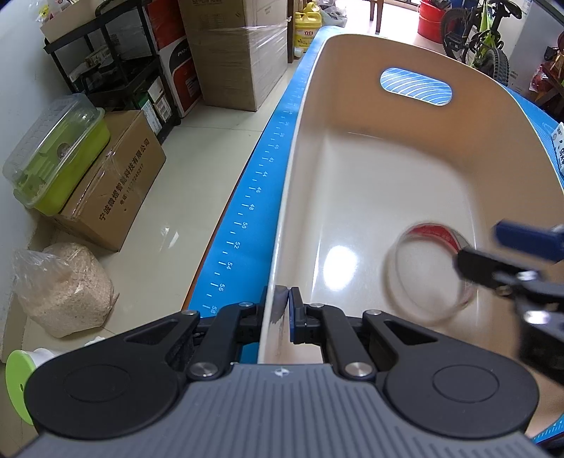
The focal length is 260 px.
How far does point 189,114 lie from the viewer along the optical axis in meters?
0.947

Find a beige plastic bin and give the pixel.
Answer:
[302, 148]

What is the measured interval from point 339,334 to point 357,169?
0.201 m

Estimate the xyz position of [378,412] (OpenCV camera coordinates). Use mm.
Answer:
(21, 39, 44)

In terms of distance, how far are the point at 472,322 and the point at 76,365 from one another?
0.267m

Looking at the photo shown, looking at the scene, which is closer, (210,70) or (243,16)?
(243,16)

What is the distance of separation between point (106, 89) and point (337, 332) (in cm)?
94.4

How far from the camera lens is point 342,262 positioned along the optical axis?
0.205 meters

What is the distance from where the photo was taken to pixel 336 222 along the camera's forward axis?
0.721ft

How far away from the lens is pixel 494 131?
0.186 metres

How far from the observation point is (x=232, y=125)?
90.4 cm

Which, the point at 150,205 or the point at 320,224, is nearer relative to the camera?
the point at 320,224

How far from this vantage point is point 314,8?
1.095 metres

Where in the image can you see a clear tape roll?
[429, 275]

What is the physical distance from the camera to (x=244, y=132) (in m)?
0.886

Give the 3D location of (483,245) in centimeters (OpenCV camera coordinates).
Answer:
(19.8, 1.3, 20.3)

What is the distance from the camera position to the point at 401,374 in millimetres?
54

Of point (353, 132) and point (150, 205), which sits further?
point (150, 205)

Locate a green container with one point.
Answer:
(56, 155)

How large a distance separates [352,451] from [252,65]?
3.125ft
